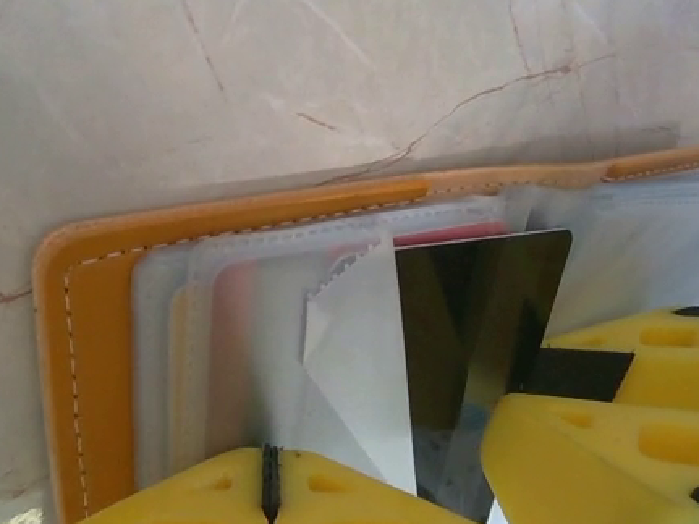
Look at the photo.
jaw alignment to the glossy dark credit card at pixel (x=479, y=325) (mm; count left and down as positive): (-36, -12)
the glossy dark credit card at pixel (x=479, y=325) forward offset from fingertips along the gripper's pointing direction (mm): 24
